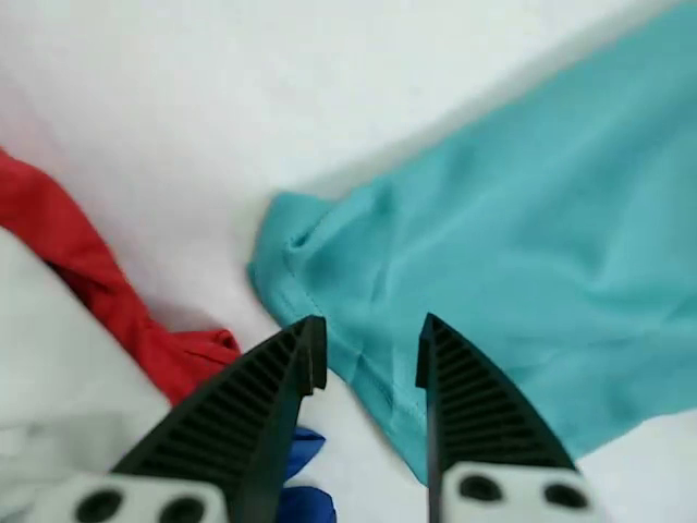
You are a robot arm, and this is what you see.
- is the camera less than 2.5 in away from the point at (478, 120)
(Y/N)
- N.
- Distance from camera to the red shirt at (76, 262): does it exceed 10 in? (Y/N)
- N.
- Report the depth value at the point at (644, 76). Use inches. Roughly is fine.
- 5 in.
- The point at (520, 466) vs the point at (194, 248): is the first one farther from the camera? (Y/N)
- N.
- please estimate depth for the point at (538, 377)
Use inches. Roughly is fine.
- 7 in.
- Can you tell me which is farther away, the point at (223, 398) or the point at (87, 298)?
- The point at (87, 298).
